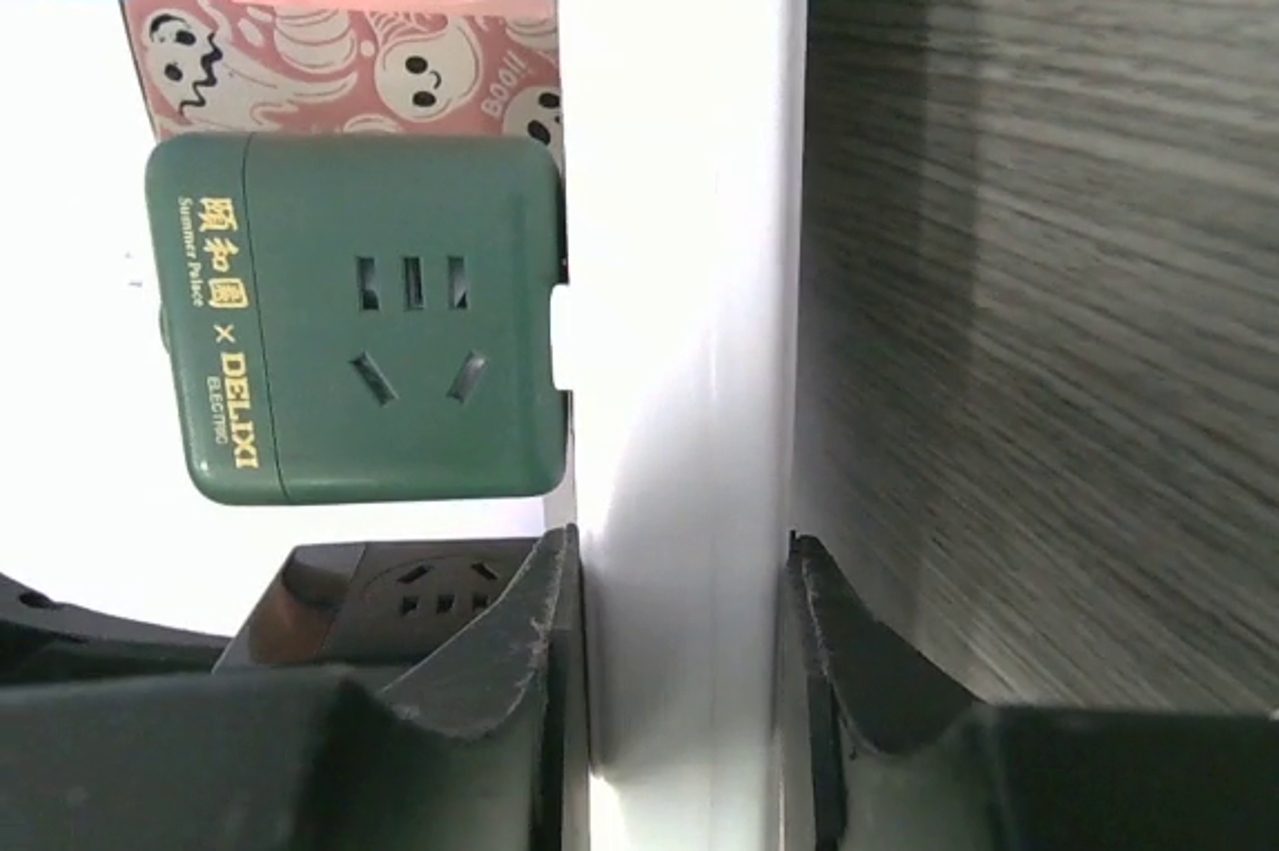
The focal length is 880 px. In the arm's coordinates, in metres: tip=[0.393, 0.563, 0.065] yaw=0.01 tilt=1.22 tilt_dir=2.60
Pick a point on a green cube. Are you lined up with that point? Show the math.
Green cube: pixel (357, 321)
Going straight down, the gripper lands at: (885, 511)
Error right in the image ≈ -0.025 m
Error up in the image ≈ 0.038 m
Image right, in the arm's axes = (cos(yaw), sin(yaw)) = (cos(0.01), sin(0.01)) = (1.000, 0.010)
Image up, in the arm's axes = (-sin(yaw), cos(yaw)) = (-0.010, 1.000)
Move = error right × image right + error up × image up = -0.025 × (1.000, 0.010) + 0.038 × (-0.010, 1.000) = (-0.025, 0.038) m
Target = tip + move = (0.393, 0.563) + (-0.025, 0.038) = (0.368, 0.601) m
Length of the move = √((-0.025)² + 0.038²) = 0.045 m
Lined up (within 0.02 m)? 0.045 ≥ 0.02, so no
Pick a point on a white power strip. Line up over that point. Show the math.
White power strip: pixel (680, 243)
Going straight down, the gripper lands at: (885, 511)
Error right in the image ≈ 0.023 m (as if seen from straight overhead; perspective puts the point's pixel left of the landing spot)
Error up in the image ≈ 0.055 m
Image right, in the arm's axes = (cos(yaw), sin(yaw)) = (cos(0.01), sin(0.01)) = (1.000, 0.010)
Image up, in the arm's axes = (-sin(yaw), cos(yaw)) = (-0.010, 1.000)
Move = error right × image right + error up × image up = 0.023 × (1.000, 0.010) + 0.055 × (-0.010, 1.000) = (0.022, 0.055) m
Target = tip + move = (0.393, 0.563) + (0.022, 0.055) = (0.415, 0.618) m
Length of the move = √(0.022² + 0.055²) = 0.059 m
Lined up already (within 0.02 m)? 0.059 ≥ 0.02, so no
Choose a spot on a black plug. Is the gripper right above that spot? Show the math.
Black plug: pixel (402, 589)
Going straight down, the gripper lands at: (885, 511)
Error right in the image ≈ -0.049 m
Error up in the image ≈ -0.024 m
Image right, in the arm's axes = (cos(yaw), sin(yaw)) = (cos(0.01), sin(0.01)) = (1.000, 0.010)
Image up, in the arm's axes = (-sin(yaw), cos(yaw)) = (-0.010, 1.000)
Move = error right × image right + error up × image up = -0.049 × (1.000, 0.010) + (-0.024) × (-0.010, 1.000) = (-0.049, -0.024) m
Target = tip + move = (0.393, 0.563) + (-0.049, -0.024) = (0.344, 0.539) m
Length of the move = √((-0.049)² + (-0.024)²) = 0.055 m
Lined up (within 0.02 m)? 0.055 ≥ 0.02, so no
